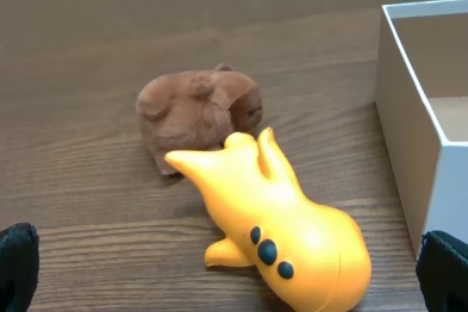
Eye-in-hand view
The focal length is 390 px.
Suppose both were swapped for identical balls at the same spots. Which ball would appear tinier, the brown plush toy near <200, 105> or the large orange toy near <295, 237>? The brown plush toy
If this image were mirrored left-to-right, would the brown plush toy near <200, 105> then be to the left or right of the large orange toy near <295, 237>? Right
After rotating the image 180 degrees, would the large orange toy near <295, 237> be shown higher than the brown plush toy near <200, 105>? Yes
